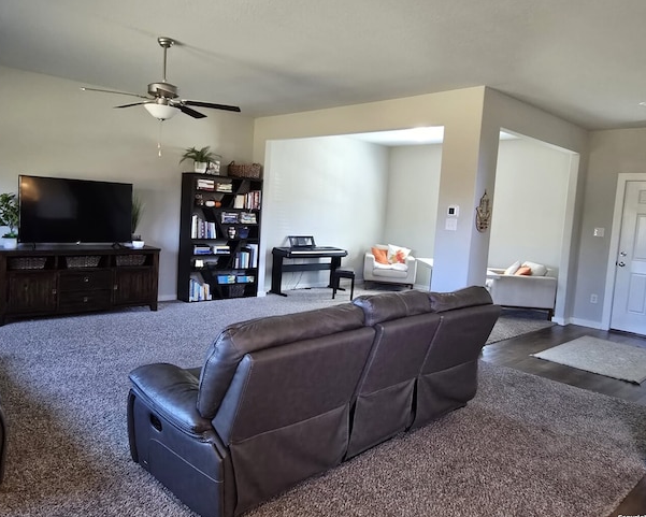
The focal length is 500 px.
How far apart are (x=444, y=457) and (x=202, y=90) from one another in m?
4.56

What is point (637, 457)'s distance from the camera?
9.33 feet

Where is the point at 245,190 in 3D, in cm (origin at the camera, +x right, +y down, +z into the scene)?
(-112, -98, 723)

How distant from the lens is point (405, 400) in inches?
109

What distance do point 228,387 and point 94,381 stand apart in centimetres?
208

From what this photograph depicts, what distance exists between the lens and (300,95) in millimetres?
5548

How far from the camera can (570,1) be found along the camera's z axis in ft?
9.14

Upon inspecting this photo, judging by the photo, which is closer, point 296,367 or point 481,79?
point 296,367

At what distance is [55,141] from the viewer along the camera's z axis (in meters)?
5.47

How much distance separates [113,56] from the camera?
4.46 metres

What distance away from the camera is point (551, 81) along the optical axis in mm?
4367

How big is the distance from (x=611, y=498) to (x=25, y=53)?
5.53m

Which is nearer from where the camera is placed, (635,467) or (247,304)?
(635,467)

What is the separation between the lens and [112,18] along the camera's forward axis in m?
3.52

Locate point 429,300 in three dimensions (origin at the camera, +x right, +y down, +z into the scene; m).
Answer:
(0.60, 0.23, 2.79)

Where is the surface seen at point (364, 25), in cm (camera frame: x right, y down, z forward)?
(28, -158, 335)

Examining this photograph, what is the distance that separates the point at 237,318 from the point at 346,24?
350 centimetres

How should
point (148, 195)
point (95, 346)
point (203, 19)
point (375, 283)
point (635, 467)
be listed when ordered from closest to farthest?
point (635, 467) → point (203, 19) → point (95, 346) → point (148, 195) → point (375, 283)

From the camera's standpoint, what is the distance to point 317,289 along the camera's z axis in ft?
26.6

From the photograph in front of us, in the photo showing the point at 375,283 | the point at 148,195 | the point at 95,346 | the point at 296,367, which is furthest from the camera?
the point at 375,283

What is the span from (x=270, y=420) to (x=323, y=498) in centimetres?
52

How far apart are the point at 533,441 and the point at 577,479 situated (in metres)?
0.42

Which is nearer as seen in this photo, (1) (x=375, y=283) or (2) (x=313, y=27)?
(2) (x=313, y=27)
